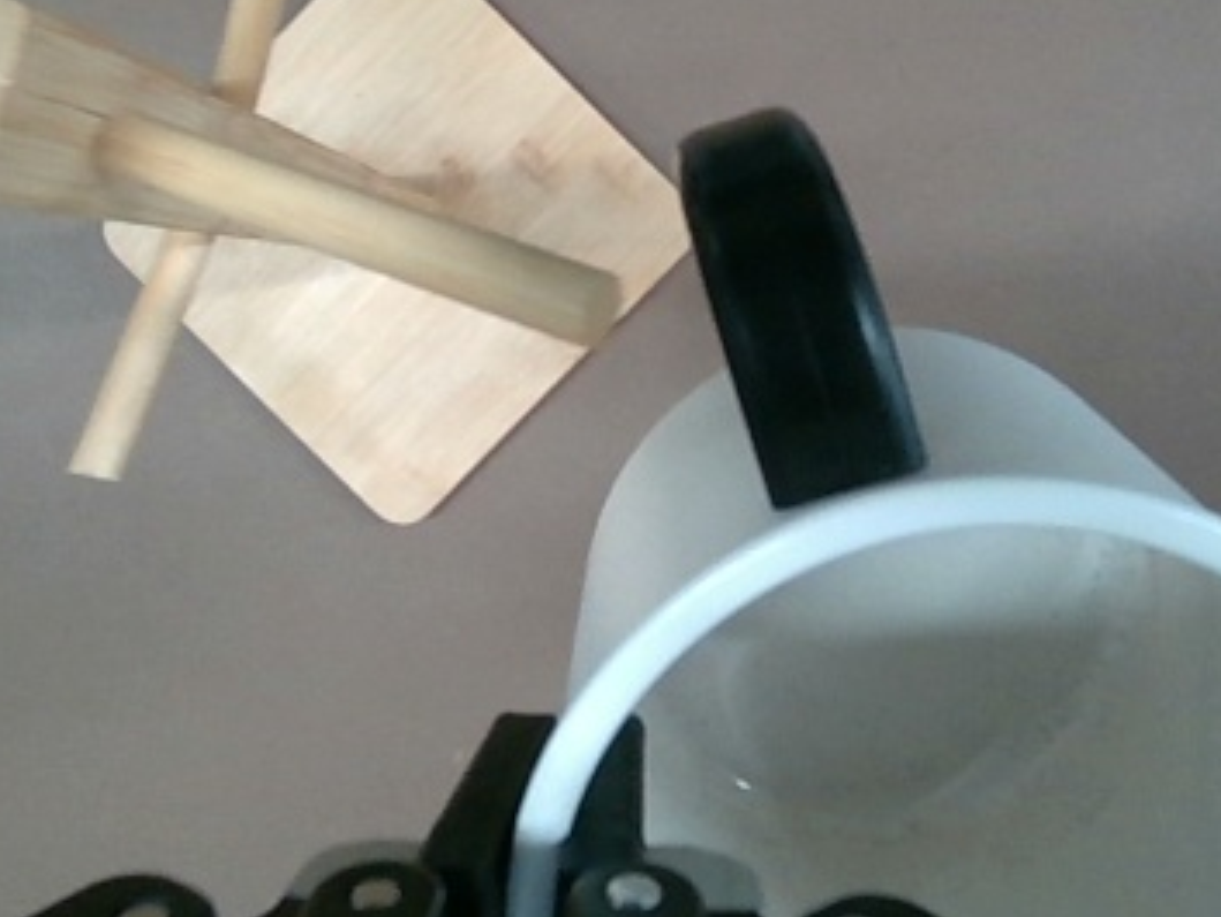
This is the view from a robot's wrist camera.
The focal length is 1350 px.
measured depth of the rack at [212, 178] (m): 0.198
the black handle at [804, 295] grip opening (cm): 1.5
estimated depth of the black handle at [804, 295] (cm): 12.3
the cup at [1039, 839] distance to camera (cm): 19.1
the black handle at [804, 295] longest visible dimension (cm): 3.7
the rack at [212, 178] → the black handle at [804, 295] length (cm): 11.0
